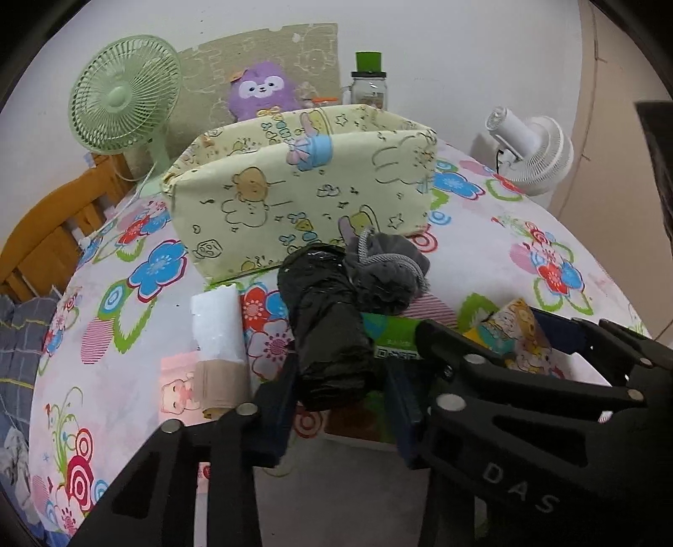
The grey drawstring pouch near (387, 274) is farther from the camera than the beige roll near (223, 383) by 2 cm.
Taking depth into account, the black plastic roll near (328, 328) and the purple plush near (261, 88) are 51 cm apart.
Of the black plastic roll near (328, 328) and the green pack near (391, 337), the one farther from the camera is the green pack.
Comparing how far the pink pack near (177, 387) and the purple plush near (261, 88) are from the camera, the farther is the purple plush.
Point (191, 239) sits 16 cm from the camera.
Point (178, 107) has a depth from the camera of 39 cm.
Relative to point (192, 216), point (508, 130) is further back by 34 cm.
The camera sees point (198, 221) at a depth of 15 cm.
